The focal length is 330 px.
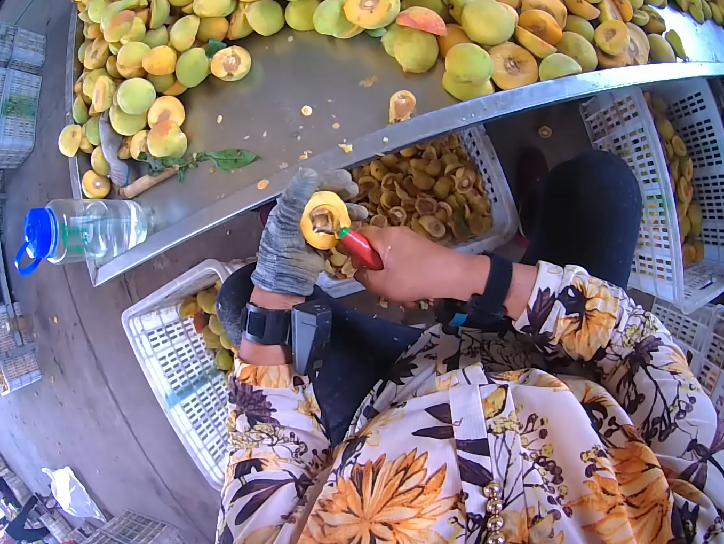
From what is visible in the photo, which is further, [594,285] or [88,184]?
[88,184]

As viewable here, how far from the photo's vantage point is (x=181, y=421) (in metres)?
0.677

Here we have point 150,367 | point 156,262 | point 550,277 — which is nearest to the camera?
point 550,277

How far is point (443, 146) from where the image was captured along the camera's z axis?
56.7 centimetres

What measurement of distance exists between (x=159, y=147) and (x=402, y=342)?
453 millimetres

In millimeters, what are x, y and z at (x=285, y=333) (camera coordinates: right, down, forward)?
(-72, 59, 304)

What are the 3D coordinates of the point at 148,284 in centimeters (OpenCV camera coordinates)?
(-72.4, 4.5, 95.0)

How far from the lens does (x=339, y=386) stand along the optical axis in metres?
0.402

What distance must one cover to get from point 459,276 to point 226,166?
338 mm

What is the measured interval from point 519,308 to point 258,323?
238 millimetres

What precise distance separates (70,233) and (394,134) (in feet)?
1.637

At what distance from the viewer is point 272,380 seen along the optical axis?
0.303 m

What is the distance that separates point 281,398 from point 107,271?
0.376 meters

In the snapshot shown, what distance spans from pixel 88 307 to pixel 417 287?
1.403m

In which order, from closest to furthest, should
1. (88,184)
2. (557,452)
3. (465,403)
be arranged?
(557,452), (465,403), (88,184)

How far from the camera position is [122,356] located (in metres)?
1.034

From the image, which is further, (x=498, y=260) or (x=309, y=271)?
(x=309, y=271)

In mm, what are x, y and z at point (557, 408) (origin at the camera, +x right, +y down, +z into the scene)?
(143, 96, 191)

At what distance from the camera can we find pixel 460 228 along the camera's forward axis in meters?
0.554

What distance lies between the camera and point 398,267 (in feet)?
0.965

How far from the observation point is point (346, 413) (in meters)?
0.400

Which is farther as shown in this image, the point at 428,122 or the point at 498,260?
the point at 428,122

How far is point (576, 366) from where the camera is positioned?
274 millimetres
